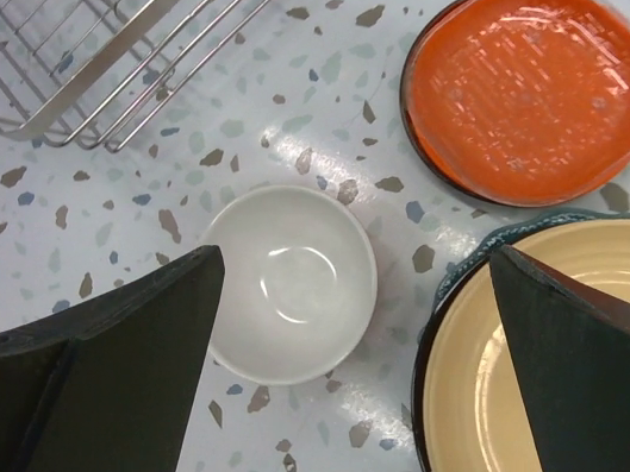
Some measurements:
Query: If one arm comes in from the left edge of the photo and another from the right, which arm is farther from the orange plate near (528, 87), left or right?
(A) right
(B) left
Result: B
Query: If the image were mistakenly rotated a full 360 degrees, which side of centre would the cream plate near (492, 384) land on, left or right?
(A) left
(B) right
Result: B
Query: Suppose a robot drags the orange plate near (528, 87) a little to the left. Relative to the image, is that toward the centre or away from the centre?
(A) away from the centre
(B) toward the centre
Result: B
